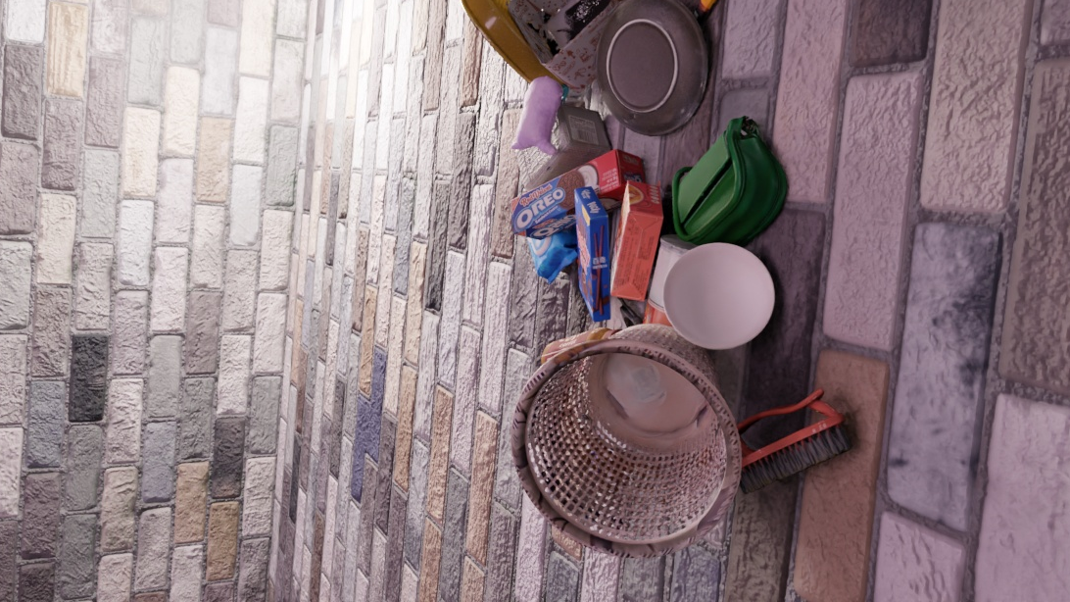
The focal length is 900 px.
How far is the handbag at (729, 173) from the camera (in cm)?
99.7
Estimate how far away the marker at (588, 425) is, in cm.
126.7
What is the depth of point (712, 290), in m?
0.949
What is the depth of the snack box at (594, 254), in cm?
116.1
